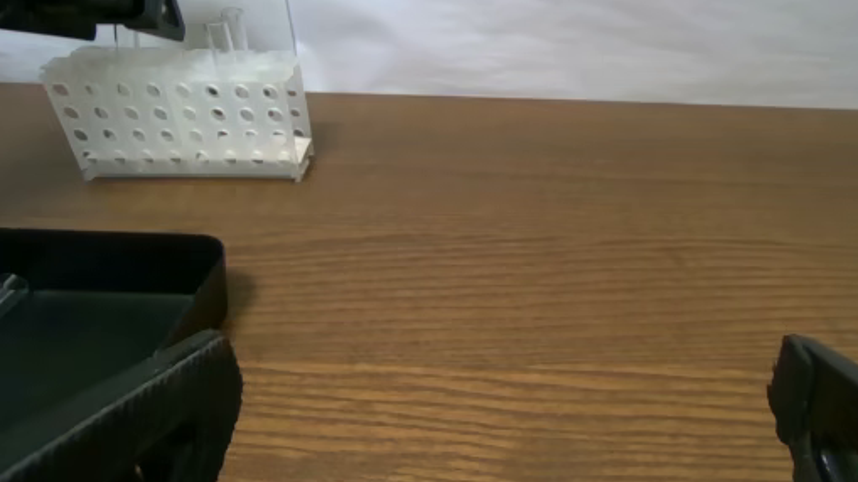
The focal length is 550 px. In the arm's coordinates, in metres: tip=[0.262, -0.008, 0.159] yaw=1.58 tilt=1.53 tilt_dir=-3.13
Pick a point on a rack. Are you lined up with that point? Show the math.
Rack: at (177, 127)
Going straight down, the gripper lands: below the image
Offset right in the image ≈ -0.262 m
Offset up in the image ≈ 0.327 m
Image right, in the arm's axes = (cos(yaw), sin(yaw)) = (cos(1.58), sin(1.58)) = (-0.009, 1.000)
Image up, in the arm's axes = (-sin(yaw), cos(yaw)) = (-1.000, -0.009)
Move = offset right × image right + offset up × image up = -0.262 × (-0.009, 1.000) + 0.327 × (-1.000, -0.009) = (-0.325, -0.265) m
New position = tip + move = (0.262, -0.008) + (-0.325, -0.265) = (-0.063, -0.273) m
Length of the move = √((-0.325)² + (-0.265)²) = 0.419 m
Lined up (within 0.02 m)? 0.419 ≥ 0.02, so no
